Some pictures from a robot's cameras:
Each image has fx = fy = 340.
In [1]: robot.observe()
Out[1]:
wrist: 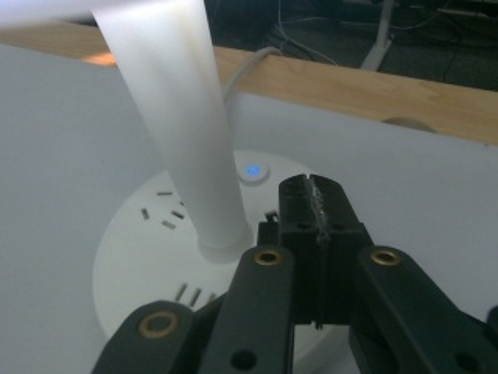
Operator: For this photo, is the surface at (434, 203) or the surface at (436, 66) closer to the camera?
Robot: The surface at (434, 203).
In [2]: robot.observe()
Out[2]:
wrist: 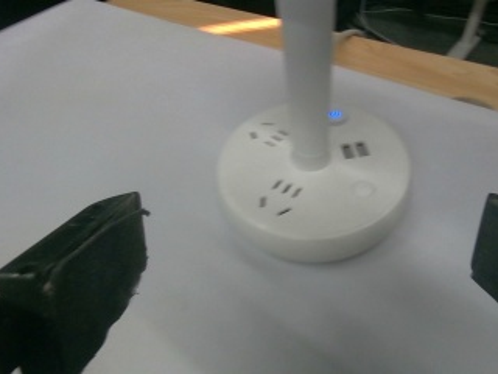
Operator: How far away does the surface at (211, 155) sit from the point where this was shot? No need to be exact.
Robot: 26 cm.
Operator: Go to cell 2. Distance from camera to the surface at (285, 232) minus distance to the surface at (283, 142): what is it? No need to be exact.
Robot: -4 cm.
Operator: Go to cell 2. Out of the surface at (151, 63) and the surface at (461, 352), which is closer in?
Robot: The surface at (461, 352).
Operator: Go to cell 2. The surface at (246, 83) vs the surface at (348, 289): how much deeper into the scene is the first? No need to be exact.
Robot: 14 cm.
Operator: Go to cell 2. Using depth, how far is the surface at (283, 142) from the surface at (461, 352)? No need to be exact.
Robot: 15 cm.
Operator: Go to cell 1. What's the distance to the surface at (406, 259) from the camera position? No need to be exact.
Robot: 7 cm.
